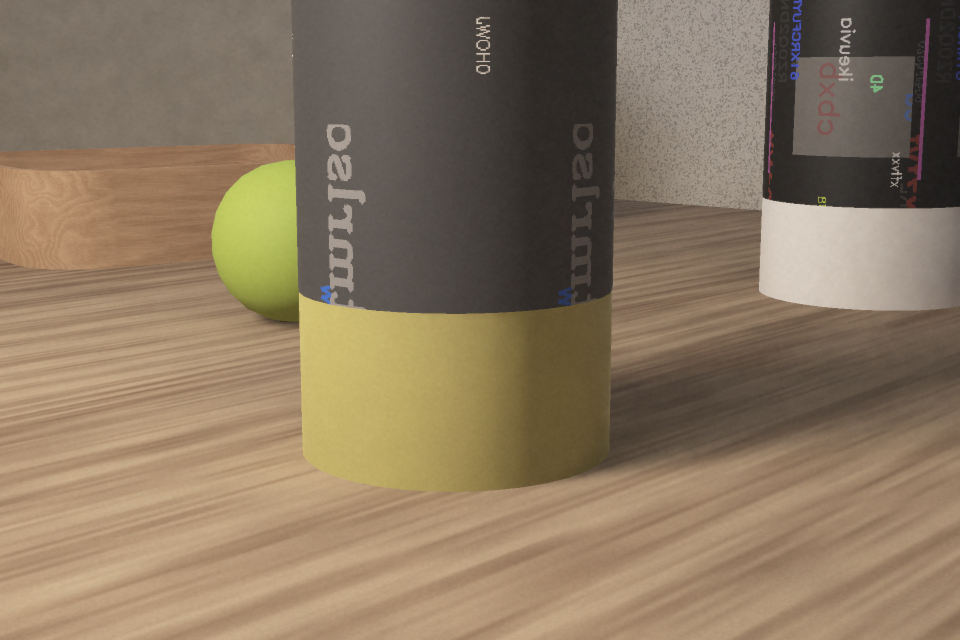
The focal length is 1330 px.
Of the surface at (589, 28) and the surface at (281, 121), is the latter farther from the camera?
Yes

how far the surface at (794, 48) from the surface at (598, 527)
Report lengths in cm.
Approximately 31.2 cm

Based on this photo, what's the distance between the surface at (589, 28) and the surface at (829, 357), in cm?
Approximately 18.7 cm

Checking: how far is the surface at (598, 527) from my camera right now, in cm?
Approximately 27.2 cm

Need the farther of the surface at (829, 357) and the surface at (541, 420) from the camera.
The surface at (829, 357)

What's the camera's distance to the surface at (794, 48), in cm?
Approximately 52.7 cm

please estimate depth for the surface at (346, 128)
Report lengths in cm.
Approximately 28.8 cm

How far from the surface at (346, 128) is the surface at (541, 420), in cm?
Approximately 7.7 cm

